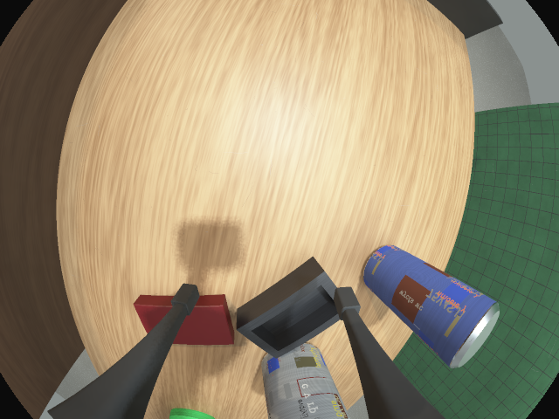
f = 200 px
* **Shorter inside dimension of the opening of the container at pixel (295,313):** 0.04 m
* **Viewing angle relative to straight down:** 13°
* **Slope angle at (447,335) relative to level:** 90°
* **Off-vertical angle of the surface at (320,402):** 0°
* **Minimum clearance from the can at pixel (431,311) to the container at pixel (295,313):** 0.03 m
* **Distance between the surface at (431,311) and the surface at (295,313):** 0.12 m
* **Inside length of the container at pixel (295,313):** 0.07 m
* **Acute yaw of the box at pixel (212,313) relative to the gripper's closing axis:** 4°
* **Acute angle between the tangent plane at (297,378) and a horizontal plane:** 90°
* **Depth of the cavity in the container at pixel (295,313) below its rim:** 0.02 m
